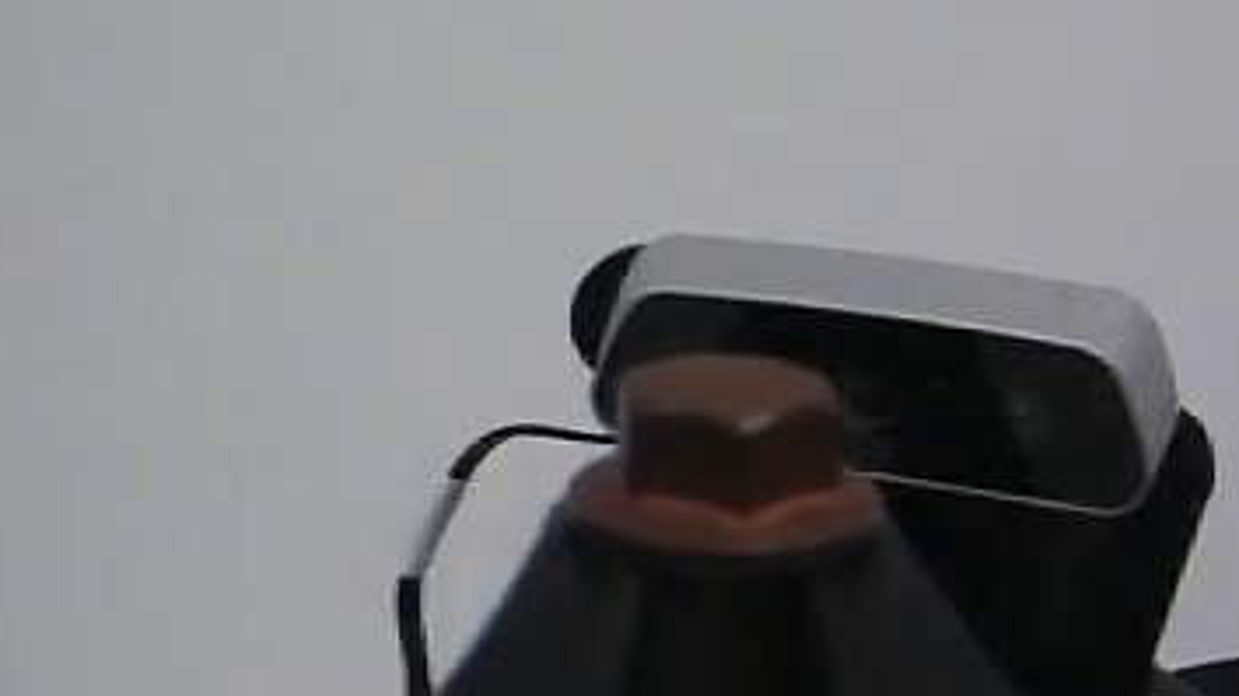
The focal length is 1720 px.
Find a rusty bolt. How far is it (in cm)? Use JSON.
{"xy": [733, 431], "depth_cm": 10.6}
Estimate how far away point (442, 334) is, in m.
0.625
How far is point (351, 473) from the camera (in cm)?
64.1
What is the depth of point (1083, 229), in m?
0.562
